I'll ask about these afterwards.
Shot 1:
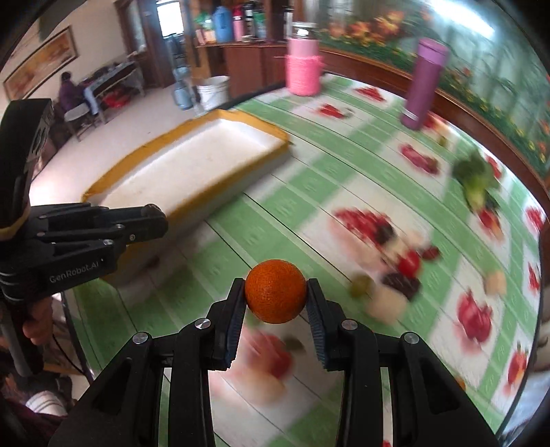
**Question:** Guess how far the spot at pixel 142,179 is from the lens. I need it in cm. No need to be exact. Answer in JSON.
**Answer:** {"result_cm": 29}

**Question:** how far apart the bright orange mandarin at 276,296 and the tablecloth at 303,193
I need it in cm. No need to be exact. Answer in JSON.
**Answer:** {"result_cm": 18}

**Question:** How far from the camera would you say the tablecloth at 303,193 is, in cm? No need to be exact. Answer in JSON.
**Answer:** {"result_cm": 26}

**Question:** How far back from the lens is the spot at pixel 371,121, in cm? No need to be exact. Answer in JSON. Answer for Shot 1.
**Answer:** {"result_cm": 36}

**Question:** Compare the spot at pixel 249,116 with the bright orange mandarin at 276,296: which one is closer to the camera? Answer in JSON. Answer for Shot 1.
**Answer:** {"result": "bright orange mandarin at 276,296"}

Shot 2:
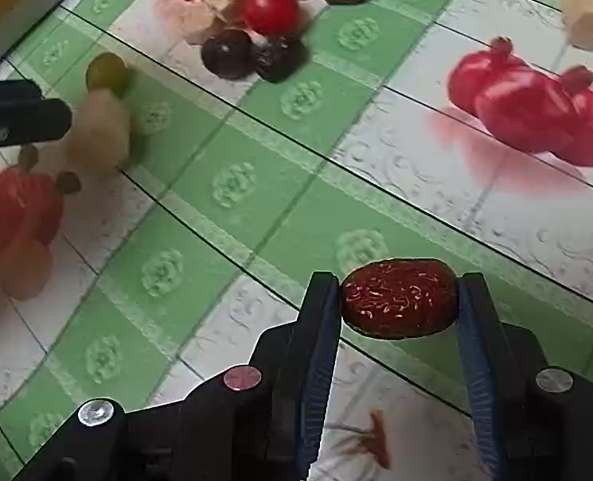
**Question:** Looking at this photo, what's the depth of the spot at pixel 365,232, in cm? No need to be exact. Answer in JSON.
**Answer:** {"result_cm": 20}

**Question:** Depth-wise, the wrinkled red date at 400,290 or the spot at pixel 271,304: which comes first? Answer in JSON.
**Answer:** {"result": "wrinkled red date at 400,290"}

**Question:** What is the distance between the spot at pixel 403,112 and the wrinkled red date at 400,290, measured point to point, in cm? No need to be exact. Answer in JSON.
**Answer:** {"result_cm": 12}

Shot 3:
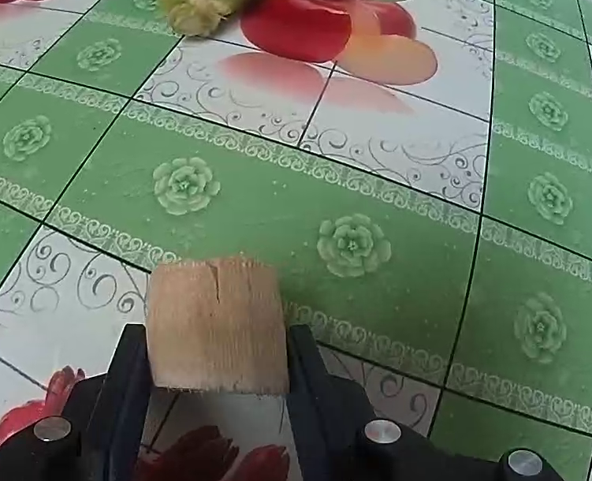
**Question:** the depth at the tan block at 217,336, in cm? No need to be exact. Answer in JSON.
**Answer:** {"result_cm": 10}

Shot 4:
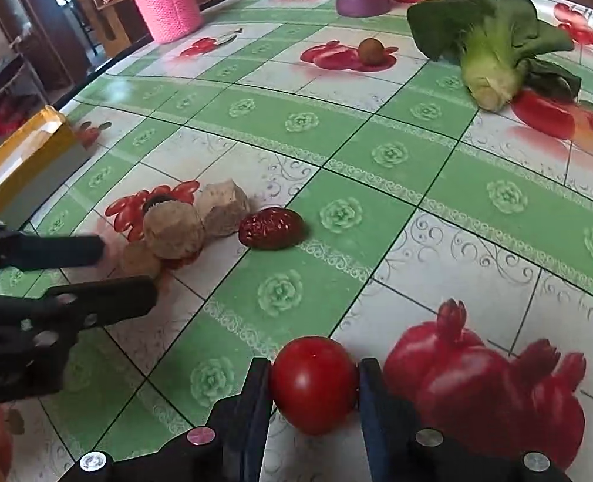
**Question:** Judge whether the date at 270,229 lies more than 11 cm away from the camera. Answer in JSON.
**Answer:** {"result": true}

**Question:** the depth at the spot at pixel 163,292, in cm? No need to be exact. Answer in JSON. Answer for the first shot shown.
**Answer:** {"result_cm": 20}

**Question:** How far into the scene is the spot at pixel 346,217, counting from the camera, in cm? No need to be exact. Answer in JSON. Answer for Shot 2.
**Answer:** {"result_cm": 20}

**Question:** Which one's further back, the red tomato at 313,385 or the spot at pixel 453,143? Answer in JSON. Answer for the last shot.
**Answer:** {"result": "spot at pixel 453,143"}

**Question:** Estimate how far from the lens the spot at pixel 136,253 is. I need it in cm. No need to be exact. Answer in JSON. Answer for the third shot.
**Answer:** {"result_cm": 14}

